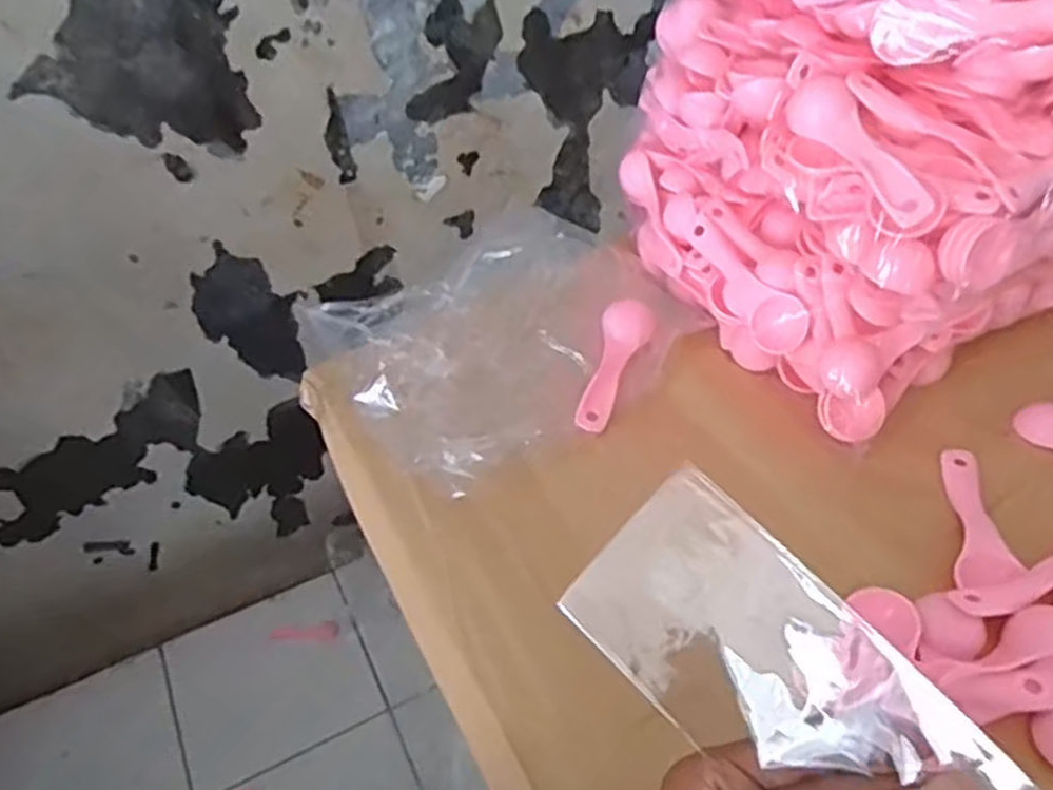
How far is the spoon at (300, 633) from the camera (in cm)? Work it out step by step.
Edges: (269, 639), (340, 629)
True size across the line of sight ≈ 11.7 cm
Size in pixels = √((340 - 269)² + (639 - 629)²) = 72 px
Focal length ≈ 820 px
Depth = focal length · true size / size in pixels = 820 · 11.7 / 72 = 133.2 cm
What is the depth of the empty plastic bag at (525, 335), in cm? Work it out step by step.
Edges: (356, 417), (647, 272)
True size across the line of sight ≈ 21.6 cm
Size in pixels = √((647 - 356)² + (417 - 272)²) = 325 px
Depth = focal length · true size / size in pixels = 820 · 21.6 / 325 = 54.5 cm
